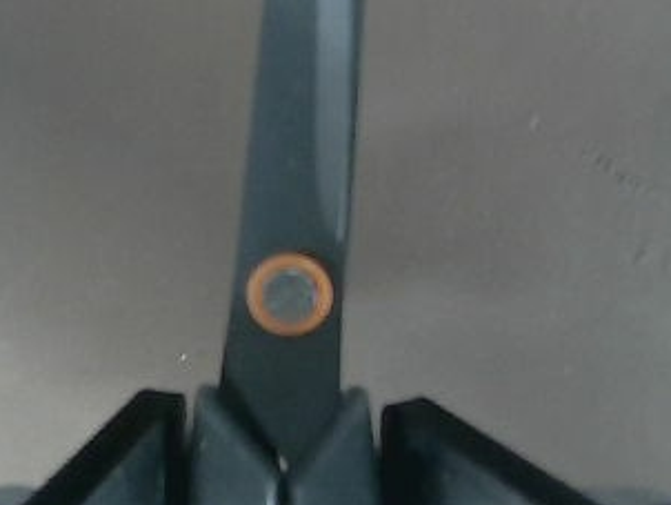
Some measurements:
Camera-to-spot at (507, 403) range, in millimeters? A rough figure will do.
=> 221 millimetres.
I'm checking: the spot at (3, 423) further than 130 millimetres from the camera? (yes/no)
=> Yes.
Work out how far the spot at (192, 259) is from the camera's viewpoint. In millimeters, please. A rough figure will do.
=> 207 millimetres.
